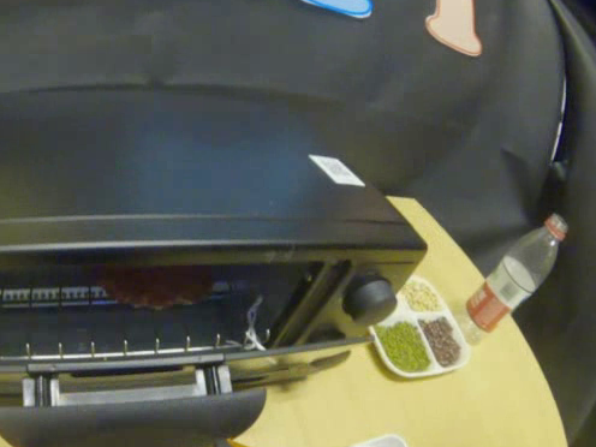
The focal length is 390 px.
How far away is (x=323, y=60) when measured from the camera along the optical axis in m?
0.543

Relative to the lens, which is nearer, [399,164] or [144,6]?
[144,6]

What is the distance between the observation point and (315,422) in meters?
0.281

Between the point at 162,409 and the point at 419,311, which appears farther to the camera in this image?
the point at 419,311

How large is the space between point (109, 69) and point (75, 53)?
0.160 ft

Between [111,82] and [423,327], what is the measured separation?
1.595 feet

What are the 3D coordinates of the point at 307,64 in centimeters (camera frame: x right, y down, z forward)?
(3.9, -26.2, 53.3)

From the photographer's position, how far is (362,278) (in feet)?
0.648

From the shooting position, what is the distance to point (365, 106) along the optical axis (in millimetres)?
628

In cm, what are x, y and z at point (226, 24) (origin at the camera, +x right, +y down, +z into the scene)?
(-5.7, -29.6, 44.3)

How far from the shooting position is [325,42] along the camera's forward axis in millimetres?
526

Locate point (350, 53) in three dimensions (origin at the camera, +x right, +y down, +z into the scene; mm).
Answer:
(114, -296, 556)

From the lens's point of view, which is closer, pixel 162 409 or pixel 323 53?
pixel 162 409

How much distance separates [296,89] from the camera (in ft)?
1.807

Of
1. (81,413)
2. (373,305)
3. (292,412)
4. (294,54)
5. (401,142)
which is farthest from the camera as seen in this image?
(401,142)

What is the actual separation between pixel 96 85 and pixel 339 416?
47.9 centimetres

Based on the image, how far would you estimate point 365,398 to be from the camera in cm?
32.3

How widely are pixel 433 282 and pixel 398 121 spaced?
33.5 cm

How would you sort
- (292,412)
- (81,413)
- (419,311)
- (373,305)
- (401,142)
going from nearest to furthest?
(81,413) → (373,305) → (292,412) → (419,311) → (401,142)

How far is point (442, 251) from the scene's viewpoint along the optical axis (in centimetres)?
60.8

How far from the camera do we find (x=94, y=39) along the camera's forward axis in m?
0.367

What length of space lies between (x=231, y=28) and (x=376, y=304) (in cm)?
43.2

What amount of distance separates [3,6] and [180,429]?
1.603 feet
